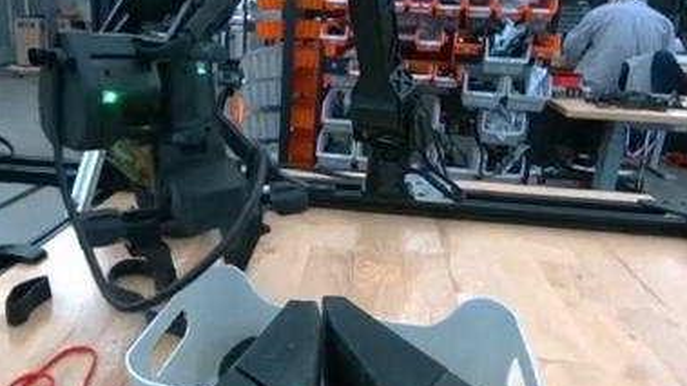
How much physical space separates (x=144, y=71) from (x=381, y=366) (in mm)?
391

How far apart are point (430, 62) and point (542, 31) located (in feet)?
1.32

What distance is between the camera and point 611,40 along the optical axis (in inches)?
106.63

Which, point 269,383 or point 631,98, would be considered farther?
point 631,98

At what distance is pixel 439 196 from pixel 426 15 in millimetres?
1688

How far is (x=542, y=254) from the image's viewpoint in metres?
0.66

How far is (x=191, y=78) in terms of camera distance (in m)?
0.43

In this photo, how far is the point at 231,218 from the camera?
1.491 feet

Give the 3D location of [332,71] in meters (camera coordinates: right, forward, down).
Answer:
(-0.054, 2.482, -0.502)

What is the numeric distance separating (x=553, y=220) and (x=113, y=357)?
550mm

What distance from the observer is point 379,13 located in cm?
64.7

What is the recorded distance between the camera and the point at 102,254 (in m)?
0.56

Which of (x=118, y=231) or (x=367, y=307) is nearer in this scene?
(x=118, y=231)

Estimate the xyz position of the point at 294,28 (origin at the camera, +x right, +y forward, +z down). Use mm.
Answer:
(-216, 2526, -700)

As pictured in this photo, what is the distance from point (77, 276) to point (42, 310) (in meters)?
0.07

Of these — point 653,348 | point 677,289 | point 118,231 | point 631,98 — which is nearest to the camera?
point 118,231

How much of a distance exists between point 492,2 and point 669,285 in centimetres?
176.8

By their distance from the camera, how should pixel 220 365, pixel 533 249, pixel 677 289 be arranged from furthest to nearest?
pixel 533 249 → pixel 677 289 → pixel 220 365

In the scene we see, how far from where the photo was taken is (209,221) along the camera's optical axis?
1.455 feet

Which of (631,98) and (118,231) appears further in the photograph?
(631,98)

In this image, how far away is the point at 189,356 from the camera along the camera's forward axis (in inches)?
13.75

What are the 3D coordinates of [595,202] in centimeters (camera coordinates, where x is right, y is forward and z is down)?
(31.8, 80.3, 1.3)

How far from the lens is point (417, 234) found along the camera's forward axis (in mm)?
689
